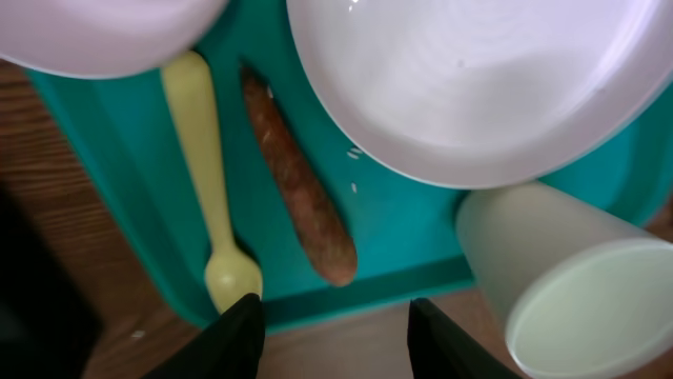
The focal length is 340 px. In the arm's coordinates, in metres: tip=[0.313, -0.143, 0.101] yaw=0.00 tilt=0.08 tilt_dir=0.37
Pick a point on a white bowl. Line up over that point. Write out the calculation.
White bowl: at (475, 88)
Going straight down, the gripper lands at: (323, 184)
Gap right in the picture ≈ 0.076 m
Gap up in the picture ≈ 0.047 m
Picture right, in the arm's axes = (cos(yaw), sin(yaw)) = (cos(0.00), sin(0.00)) = (1.000, 0.000)
Picture up, in the arm's axes = (-sin(yaw), cos(yaw)) = (0.000, 1.000)
Move = gap right × picture right + gap up × picture up = 0.076 × (1.000, 0.000) + 0.047 × (0.000, 1.000) = (0.076, 0.047) m
Goal = tip + move = (0.313, -0.143) + (0.076, 0.047) = (0.389, -0.096) m
Distance to move = √(0.076² + 0.047²) = 0.089 m
Already lined up (within 0.02 m)? 0.089 ≥ 0.02, so no
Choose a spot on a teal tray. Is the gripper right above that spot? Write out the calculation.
Teal tray: at (110, 112)
Going straight down, the gripper lands at: (323, 184)
Gap right in the picture ≈ -0.103 m
Gap up in the picture ≈ 0.036 m
Picture right, in the arm's axes = (cos(yaw), sin(yaw)) = (cos(0.00), sin(0.00)) = (1.000, 0.000)
Picture up, in the arm's axes = (-sin(yaw), cos(yaw)) = (0.000, 1.000)
Move = gap right × picture right + gap up × picture up = -0.103 × (1.000, 0.000) + 0.036 × (0.000, 1.000) = (-0.103, 0.036) m
Goal = tip + move = (0.313, -0.143) + (-0.103, 0.036) = (0.210, -0.107) m
Distance to move = √((-0.103)² + 0.036²) = 0.109 m
Lined up (within 0.02 m)? 0.109 ≥ 0.02, so no
